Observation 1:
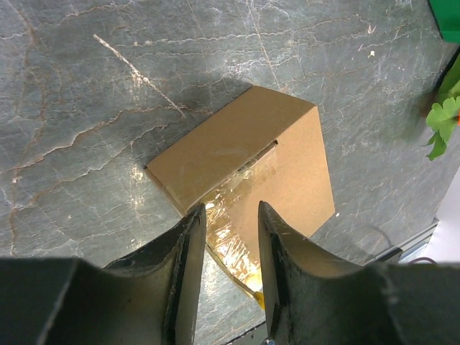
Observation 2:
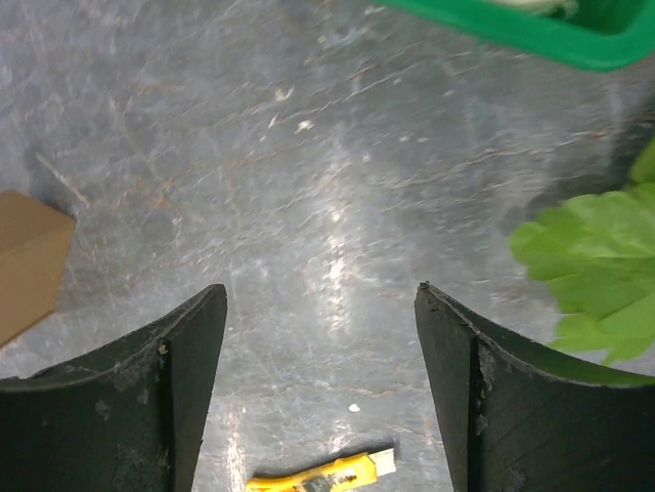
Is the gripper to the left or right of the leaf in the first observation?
left
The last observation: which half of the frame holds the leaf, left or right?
right
